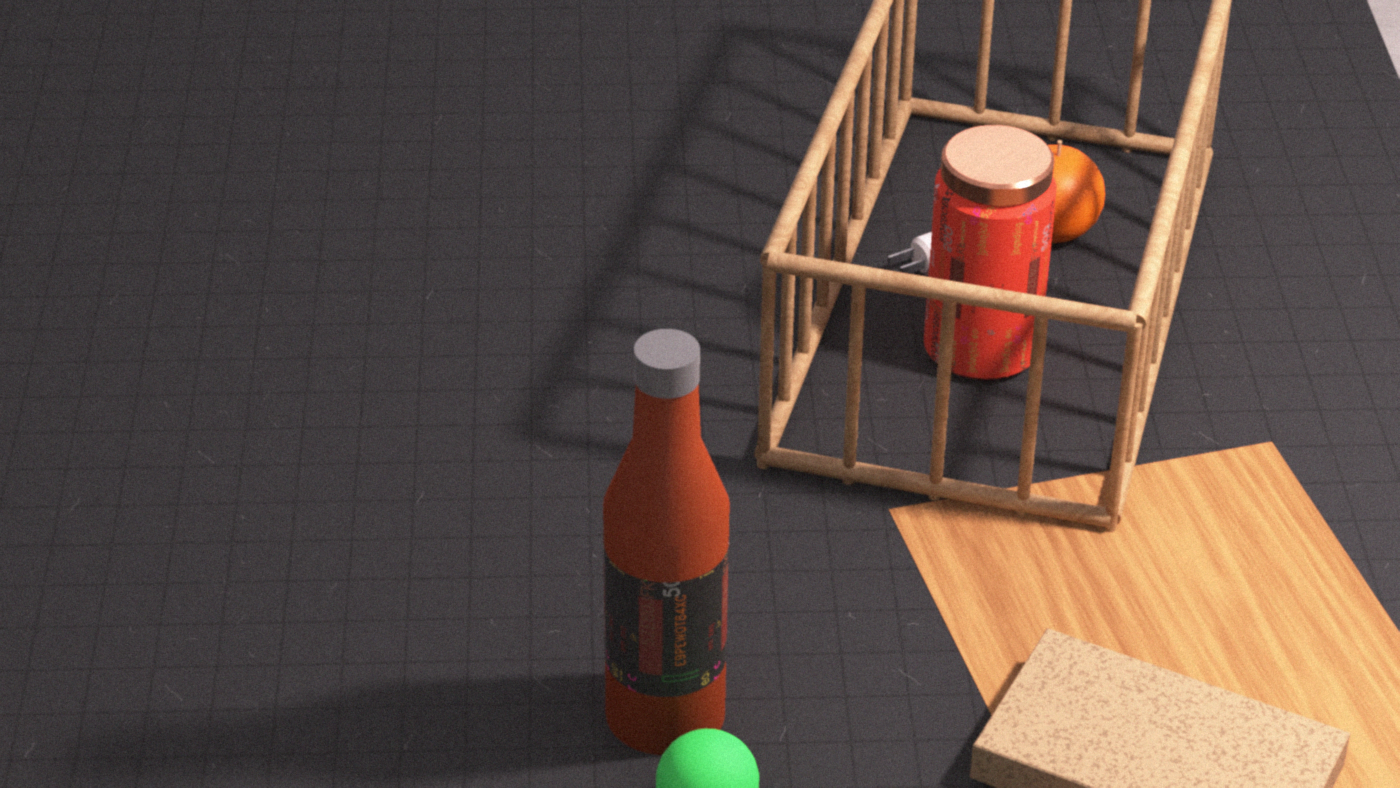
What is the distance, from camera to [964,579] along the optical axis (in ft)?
5.22

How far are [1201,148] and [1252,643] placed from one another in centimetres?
39.9

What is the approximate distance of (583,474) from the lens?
1656mm

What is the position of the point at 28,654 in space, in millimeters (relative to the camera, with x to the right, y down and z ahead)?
(-344, 133, 1539)

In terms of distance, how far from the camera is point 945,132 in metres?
1.93

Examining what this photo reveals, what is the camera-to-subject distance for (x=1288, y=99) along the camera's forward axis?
1960 millimetres

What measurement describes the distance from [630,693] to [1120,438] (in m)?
0.30

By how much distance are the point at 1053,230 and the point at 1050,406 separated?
0.14 m

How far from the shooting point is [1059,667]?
1504mm

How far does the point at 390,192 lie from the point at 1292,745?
694mm

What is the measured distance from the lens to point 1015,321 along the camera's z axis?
5.559 feet

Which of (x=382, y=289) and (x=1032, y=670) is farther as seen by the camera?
(x=382, y=289)

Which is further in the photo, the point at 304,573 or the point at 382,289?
the point at 382,289

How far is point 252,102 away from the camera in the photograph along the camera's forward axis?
6.381 feet

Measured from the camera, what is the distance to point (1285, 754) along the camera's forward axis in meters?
1.46

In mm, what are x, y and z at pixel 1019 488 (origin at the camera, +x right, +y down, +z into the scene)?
(172, 51, 1621)

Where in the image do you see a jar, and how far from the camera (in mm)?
[991, 243], 1657 mm

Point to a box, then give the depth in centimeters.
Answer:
(1143, 729), 147.1 centimeters
